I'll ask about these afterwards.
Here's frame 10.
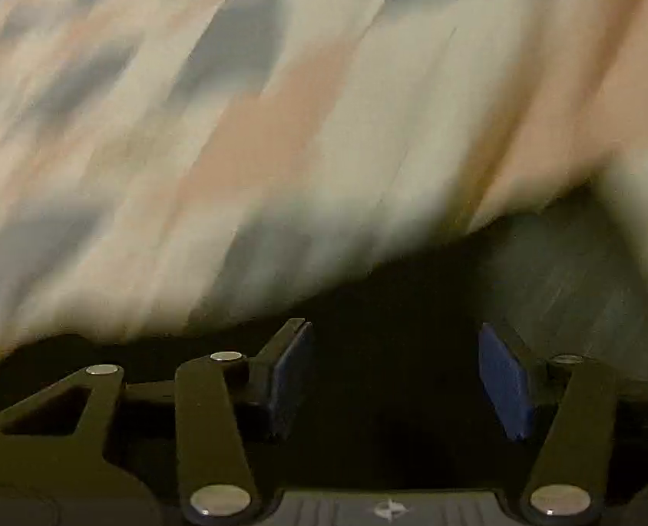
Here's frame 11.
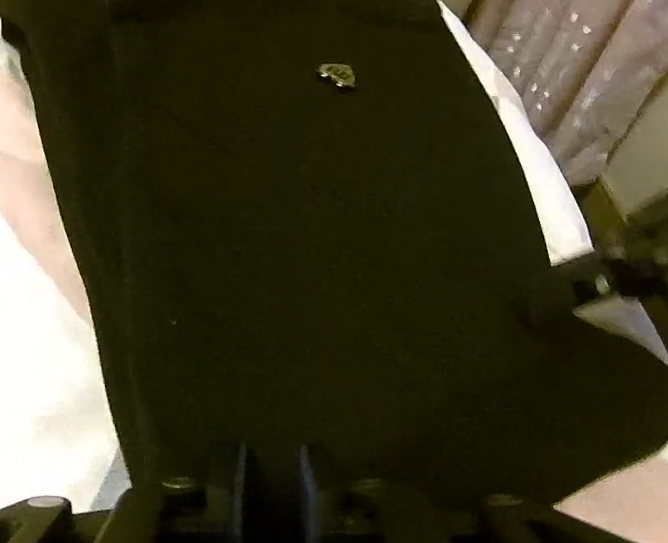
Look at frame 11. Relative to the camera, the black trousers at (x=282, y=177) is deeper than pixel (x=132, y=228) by 3.0 centimetres.
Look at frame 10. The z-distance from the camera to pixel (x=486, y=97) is 26.0 centimetres.
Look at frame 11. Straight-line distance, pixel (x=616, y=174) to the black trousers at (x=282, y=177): 92.8 centimetres.
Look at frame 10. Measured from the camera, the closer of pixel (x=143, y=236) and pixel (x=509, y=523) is pixel (x=509, y=523).
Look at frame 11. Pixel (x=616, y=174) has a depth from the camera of 98.2 centimetres.
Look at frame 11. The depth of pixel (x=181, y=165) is 21.1 centimetres.
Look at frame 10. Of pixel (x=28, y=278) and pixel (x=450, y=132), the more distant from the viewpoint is pixel (x=28, y=278).
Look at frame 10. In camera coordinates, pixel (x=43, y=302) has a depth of 34.9 centimetres.
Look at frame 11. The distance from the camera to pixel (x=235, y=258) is 19.5 centimetres.
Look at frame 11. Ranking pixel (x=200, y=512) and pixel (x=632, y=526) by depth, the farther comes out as pixel (x=632, y=526).
